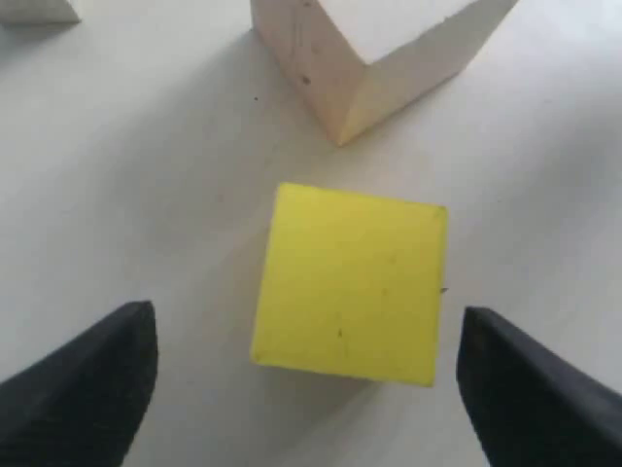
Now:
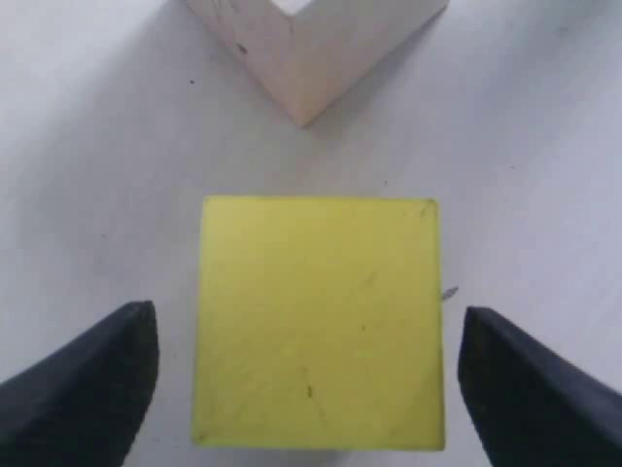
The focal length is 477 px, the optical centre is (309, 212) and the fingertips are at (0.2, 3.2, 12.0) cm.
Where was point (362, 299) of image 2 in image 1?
[385, 272]
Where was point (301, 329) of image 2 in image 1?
[339, 287]
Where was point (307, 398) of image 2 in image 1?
[338, 337]
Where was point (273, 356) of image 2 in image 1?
[316, 304]
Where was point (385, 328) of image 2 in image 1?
[400, 294]
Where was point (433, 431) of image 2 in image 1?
[427, 372]
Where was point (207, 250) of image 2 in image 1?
[277, 221]
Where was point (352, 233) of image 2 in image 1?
[383, 224]
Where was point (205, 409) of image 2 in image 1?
[263, 336]
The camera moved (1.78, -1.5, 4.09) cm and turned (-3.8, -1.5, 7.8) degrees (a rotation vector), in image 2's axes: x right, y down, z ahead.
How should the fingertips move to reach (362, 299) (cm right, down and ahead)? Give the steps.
In image 1: (385, 272)
Lens distortion: small
Without the rotation = (385, 272) rotated by (3.8, 1.5, -7.8) degrees = (403, 229)
Disparity in y = 229 − 299 = -70 px
Pixels from centre = 229 − 212 = 17 px
Depth = (focal length × move down − pixels from centre × move ahead) / disparity = (477 × (-1.5) − 17 × 4.09) / (-70) = (-715.5 − 69.53) / (-70) = -785.03 / (-70) = 11.2 cm
Right of the camera = (x − centre x) × depth / focal length = (362 − 309) × 11.2 / 477 = 1.2 cm
Down from the camera = (y − centre y) × depth / focal length = (299 − 212) × 11.2 / 477 = 2.0 cm
Offset = (right, down, depth) − fingertips = (1.2, 2.0, 11.2) − (0.2, 3.2, 12.0) = (1.0, -1.2, -0.8) cm
Between the fingers? maybe
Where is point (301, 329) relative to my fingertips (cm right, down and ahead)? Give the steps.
In image 1: (339, 287)
Lens distortion: small
Without the rotation = (339, 287) rotated by (3.8, 1.5, -7.8) degrees = (359, 250)
Disparity in y = 250 − 329 = -79 px
Pixels from centre = 250 − 212 = 38 px
Depth = (focal length × move down − pixels from centre × move ahead) / disparity = (477 × (-1.5) − 38 × 4.09) / (-79) = (-715.5 − 155.42) / (-79) = -870.92 / (-79) = 11.0 cm
Right of the camera = (x − centre x) × depth / focal length = (301 − 309) × 11.0 / 477 = -0.2 cm
Down from the camera = (y − centre y) × depth / focal length = (329 − 212) × 11.0 / 477 = 2.7 cm
Offset = (right, down, depth) − fingertips = (-0.2, 2.7, 11.0) − (0.2, 3.2, 12.0) = (-0.4, -0.5, -1.0) cm
Between the fingers? yes
